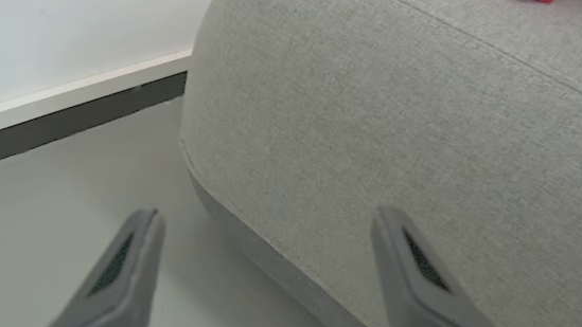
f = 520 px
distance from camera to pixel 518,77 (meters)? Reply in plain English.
The estimated depth of pixel 518,77 from the camera is 0.297 metres.

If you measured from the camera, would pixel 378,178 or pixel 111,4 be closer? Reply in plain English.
Depth-wise, of pixel 378,178 and pixel 111,4, the nearer is pixel 378,178.

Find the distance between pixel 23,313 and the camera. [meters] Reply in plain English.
The estimated depth of pixel 23,313 from the camera is 0.442 metres.

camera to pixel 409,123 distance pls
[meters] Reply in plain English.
Pixel 409,123 is at a depth of 0.320 metres.

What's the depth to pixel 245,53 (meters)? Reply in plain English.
Pixel 245,53 has a depth from the camera of 0.385 metres.

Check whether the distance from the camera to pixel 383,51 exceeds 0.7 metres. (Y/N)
N

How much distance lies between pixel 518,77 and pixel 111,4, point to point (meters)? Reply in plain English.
The segment joining pixel 518,77 and pixel 111,4 has a length of 0.459 metres.

